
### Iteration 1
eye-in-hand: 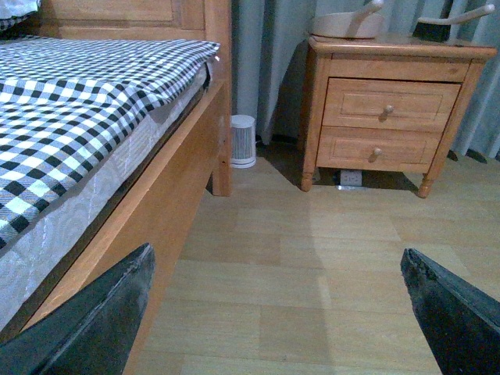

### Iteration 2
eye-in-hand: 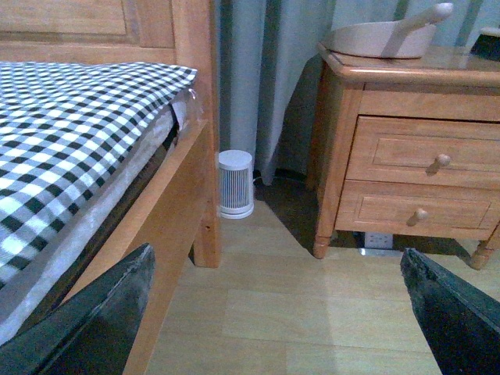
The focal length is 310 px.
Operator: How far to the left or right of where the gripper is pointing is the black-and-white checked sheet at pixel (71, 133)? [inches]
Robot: 6.1 to the left
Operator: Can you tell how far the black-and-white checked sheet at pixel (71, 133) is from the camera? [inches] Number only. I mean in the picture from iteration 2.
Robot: 10.0
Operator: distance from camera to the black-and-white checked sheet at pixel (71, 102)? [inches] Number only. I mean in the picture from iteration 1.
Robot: 14.0
